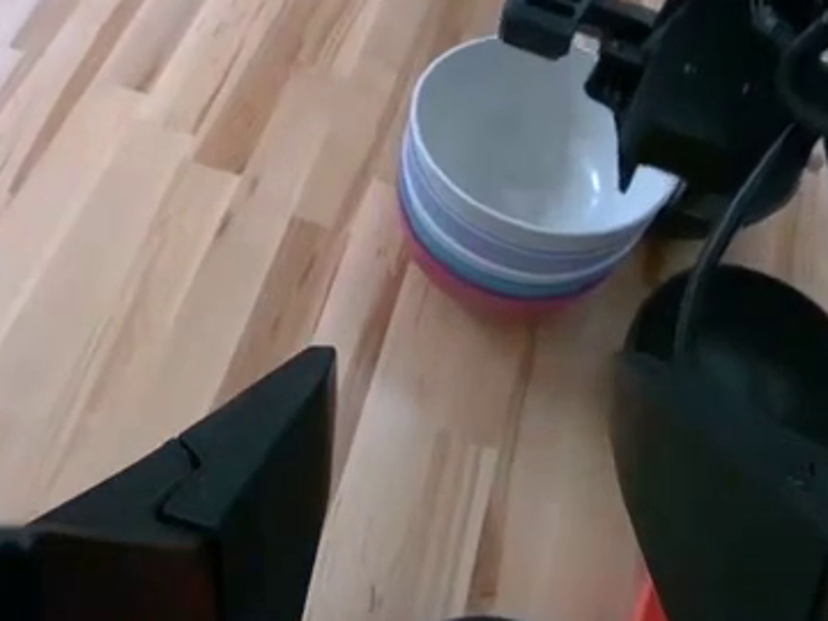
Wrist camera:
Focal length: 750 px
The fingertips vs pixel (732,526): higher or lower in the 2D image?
Higher
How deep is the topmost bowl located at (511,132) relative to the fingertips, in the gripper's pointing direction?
394 mm
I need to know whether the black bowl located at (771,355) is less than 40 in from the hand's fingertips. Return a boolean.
True
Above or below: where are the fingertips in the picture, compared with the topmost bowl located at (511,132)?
Below
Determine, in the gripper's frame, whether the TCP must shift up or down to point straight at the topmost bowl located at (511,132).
Down
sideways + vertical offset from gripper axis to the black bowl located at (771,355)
Right: 217 mm, then down: 166 mm
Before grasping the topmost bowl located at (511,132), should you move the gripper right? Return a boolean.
True
